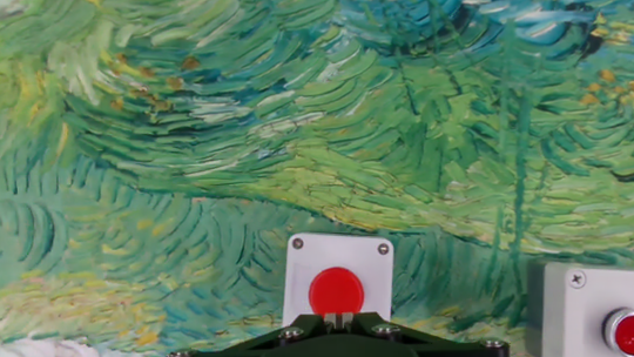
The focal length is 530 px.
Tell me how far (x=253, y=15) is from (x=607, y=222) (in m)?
0.328

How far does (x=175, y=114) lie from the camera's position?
439 mm

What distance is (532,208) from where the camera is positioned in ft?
1.349

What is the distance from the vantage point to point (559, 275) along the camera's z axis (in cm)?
34.0

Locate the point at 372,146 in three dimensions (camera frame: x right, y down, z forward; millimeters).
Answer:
(45, -26, 426)

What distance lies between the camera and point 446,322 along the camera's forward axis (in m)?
0.409

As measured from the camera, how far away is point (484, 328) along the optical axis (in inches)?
16.05

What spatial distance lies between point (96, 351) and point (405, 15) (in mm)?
366

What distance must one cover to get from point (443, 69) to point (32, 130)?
339 mm

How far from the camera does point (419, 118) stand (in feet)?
1.391

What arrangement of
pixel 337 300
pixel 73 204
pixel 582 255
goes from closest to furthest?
pixel 337 300
pixel 582 255
pixel 73 204

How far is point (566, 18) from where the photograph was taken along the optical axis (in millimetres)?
420

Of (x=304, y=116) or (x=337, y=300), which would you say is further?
(x=304, y=116)

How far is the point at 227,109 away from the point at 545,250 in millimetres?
278

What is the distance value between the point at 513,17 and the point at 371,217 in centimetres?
19.8

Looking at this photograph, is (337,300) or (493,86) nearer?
(337,300)

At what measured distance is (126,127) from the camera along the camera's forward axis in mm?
443

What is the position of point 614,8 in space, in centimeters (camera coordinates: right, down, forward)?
(23.8, -13.6, 41.7)

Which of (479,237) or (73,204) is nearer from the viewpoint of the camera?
(479,237)

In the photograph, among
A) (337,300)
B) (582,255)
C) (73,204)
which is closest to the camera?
(337,300)

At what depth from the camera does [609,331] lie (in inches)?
12.35

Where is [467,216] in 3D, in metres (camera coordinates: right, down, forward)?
(0.120, 0.030, 0.415)

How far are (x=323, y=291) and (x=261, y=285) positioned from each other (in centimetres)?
11.1
